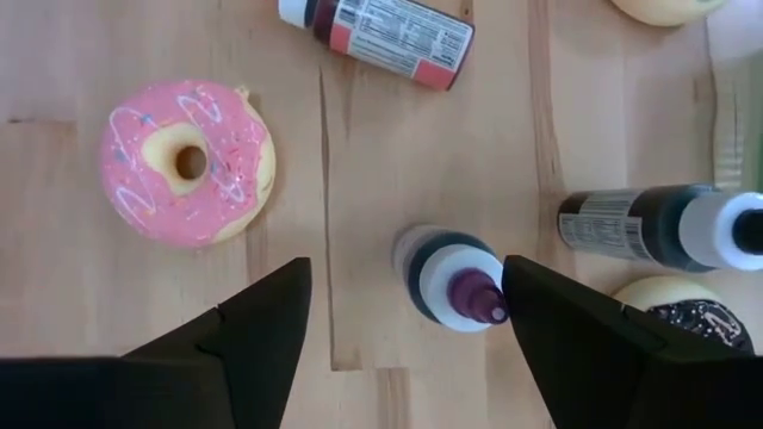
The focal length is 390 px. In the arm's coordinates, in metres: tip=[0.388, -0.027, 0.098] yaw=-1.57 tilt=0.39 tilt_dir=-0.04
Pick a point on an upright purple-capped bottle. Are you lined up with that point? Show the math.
Upright purple-capped bottle: pixel (453, 280)
Spot straight below the gripper: (406, 263)
Error right in the picture ≈ 0.012 m
Error up in the picture ≈ -0.002 m
Picture right, in the arm's axes = (cos(yaw), sin(yaw)) = (cos(-1.57), sin(-1.57)) = (0.001, -1.000)
Picture up, in the arm's axes = (-sin(yaw), cos(yaw)) = (1.000, 0.001)
Move = error right × picture right + error up × picture up = 0.012 × (0.001, -1.000) + (-0.002) × (1.000, 0.001) = (-0.002, -0.012) m
Target = tip + move = (0.388, -0.027) + (-0.002, -0.012) = (0.386, -0.039) m
Distance to move = √((-0.002)² + (-0.012)²) = 0.012 m
Lined up (within 0.02 m)? 0.012 < 0.02, so yes
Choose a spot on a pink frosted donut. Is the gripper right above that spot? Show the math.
Pink frosted donut: pixel (186, 161)
Spot straight below the gripper: (406, 263)
Error right in the picture ≈ -0.111 m
Error up in the picture ≈ 0.046 m
Picture right, in the arm's axes = (cos(yaw), sin(yaw)) = (cos(-1.57), sin(-1.57)) = (0.001, -1.000)
Picture up, in the arm's axes = (-sin(yaw), cos(yaw)) = (1.000, 0.001)
Move = error right × picture right + error up × picture up = -0.111 × (0.001, -1.000) + 0.046 × (1.000, 0.001) = (0.046, 0.111) m
Target = tip + move = (0.388, -0.027) + (0.046, 0.111) = (0.434, 0.084) m
Distance to move = √(0.046² + 0.111²) = 0.120 m
Lined up (within 0.02 m)? 0.120 ≥ 0.02, so no
